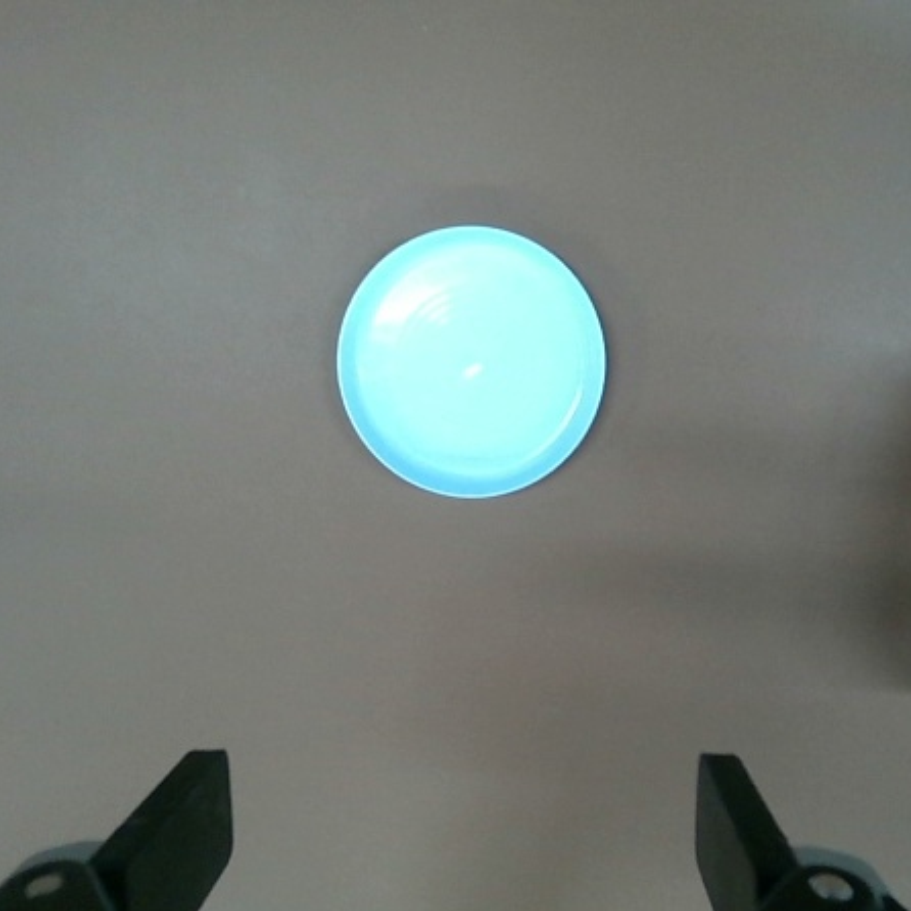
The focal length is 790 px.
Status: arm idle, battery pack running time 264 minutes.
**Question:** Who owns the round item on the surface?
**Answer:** I can't tell that from a photo.

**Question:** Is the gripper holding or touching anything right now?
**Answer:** No, the gripper's fingers are open and not holding or touching anything.

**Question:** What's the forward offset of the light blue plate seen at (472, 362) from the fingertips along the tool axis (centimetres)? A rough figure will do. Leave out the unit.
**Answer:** 41

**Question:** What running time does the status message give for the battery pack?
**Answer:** The status message gives a battery pack running time of 264 minutes.

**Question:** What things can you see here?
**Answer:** A light blue plate and two dark gripper fingers on a grey-brown surface.

